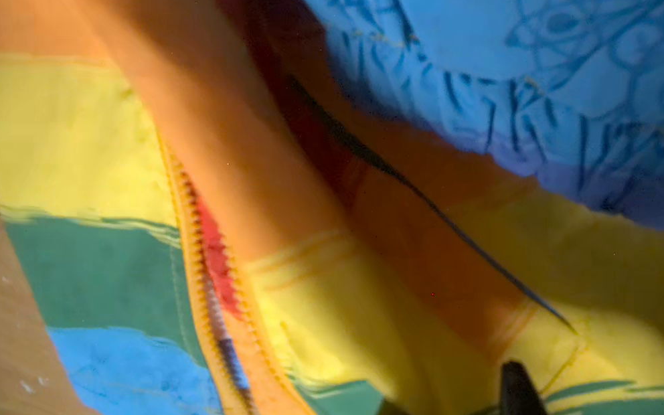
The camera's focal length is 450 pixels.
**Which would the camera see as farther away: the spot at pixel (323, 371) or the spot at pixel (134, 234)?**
The spot at pixel (134, 234).

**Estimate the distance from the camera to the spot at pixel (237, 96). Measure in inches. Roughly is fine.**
3 inches.

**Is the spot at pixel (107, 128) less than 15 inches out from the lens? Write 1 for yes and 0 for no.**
1

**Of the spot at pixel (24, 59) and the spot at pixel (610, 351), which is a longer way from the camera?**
The spot at pixel (24, 59).

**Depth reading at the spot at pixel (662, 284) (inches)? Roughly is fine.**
3 inches.

